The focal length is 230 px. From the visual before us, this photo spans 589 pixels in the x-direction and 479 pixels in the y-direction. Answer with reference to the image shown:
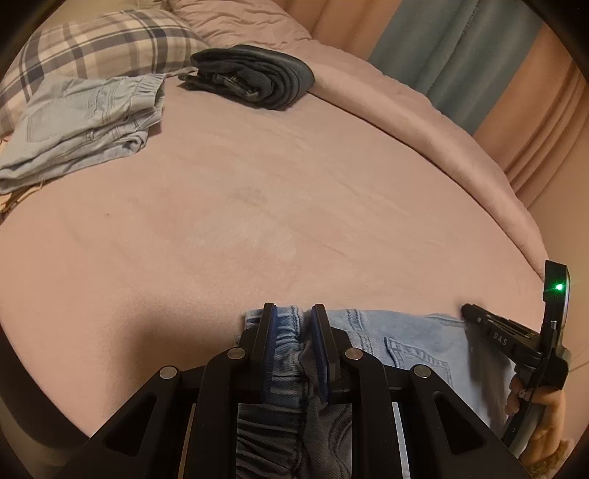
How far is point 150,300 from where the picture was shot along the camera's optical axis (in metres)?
0.118

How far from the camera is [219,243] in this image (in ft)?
0.519

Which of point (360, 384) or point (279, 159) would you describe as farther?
point (279, 159)

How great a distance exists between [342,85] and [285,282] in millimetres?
529

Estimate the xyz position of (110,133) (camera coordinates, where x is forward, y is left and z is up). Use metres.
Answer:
(0.155, 0.181, 0.121)

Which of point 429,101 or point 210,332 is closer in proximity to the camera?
point 210,332

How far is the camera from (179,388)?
60 mm

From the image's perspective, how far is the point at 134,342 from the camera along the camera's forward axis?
100 millimetres

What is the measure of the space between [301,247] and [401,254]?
4.51 inches

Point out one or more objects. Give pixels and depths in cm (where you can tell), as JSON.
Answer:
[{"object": "plaid pillow", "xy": [110, 41]}, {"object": "light blue jeans", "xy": [412, 343], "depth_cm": 14.8}, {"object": "pink bed", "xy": [258, 206], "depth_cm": 19.2}]

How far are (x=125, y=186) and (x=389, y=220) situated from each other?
0.908 ft

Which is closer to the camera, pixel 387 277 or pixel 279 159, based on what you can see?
pixel 387 277

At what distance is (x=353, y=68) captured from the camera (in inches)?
27.93

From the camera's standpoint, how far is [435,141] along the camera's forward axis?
457 mm

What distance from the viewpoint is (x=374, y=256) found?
0.670ft

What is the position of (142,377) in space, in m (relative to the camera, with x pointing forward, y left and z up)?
(0.091, 0.079, -0.066)

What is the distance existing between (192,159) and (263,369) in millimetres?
207

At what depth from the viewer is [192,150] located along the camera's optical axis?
0.212 metres
